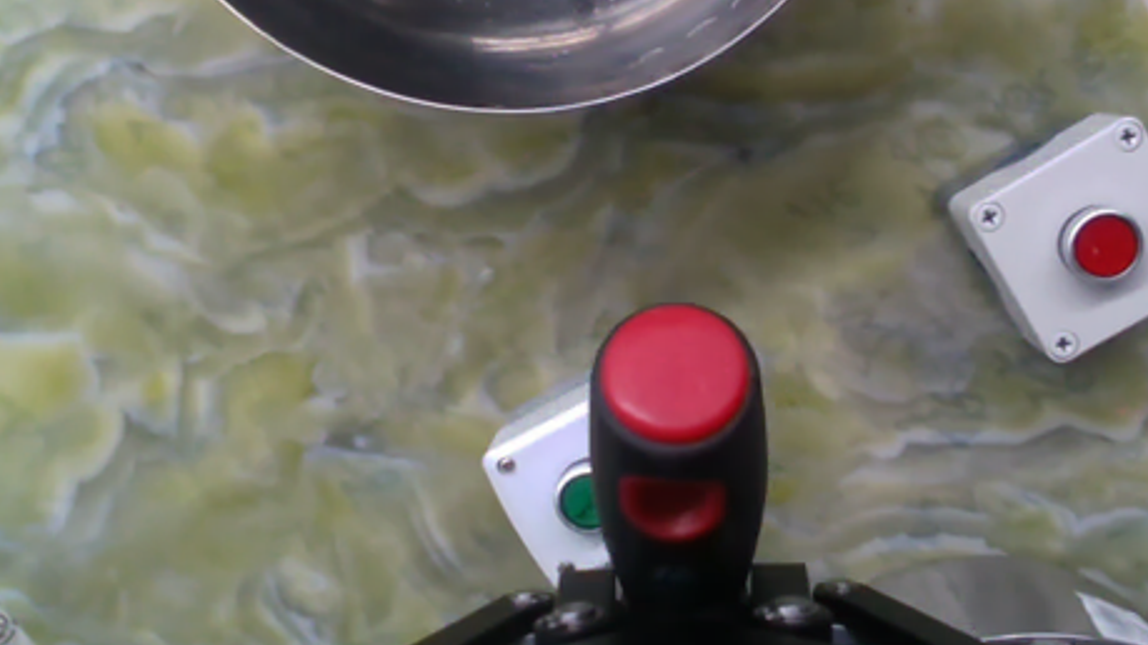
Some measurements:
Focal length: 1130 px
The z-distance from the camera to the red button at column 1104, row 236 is 42.9 centimeters.
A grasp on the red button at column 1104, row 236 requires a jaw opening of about 2.5 centimeters.
